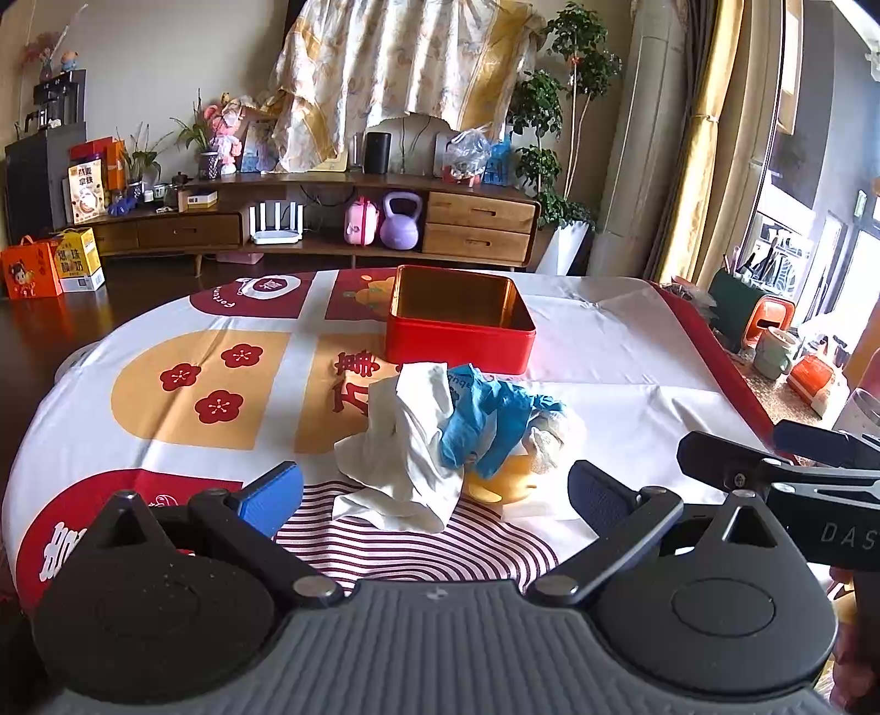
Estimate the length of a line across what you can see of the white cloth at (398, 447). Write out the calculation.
Real span: about 13.2 cm
Edges: (396, 530), (401, 371)
Span in the image = sqrt((401 - 396)^2 + (530 - 371)^2) = 159 px
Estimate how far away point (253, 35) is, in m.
1.377
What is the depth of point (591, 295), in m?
0.778
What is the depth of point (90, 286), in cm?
153.4
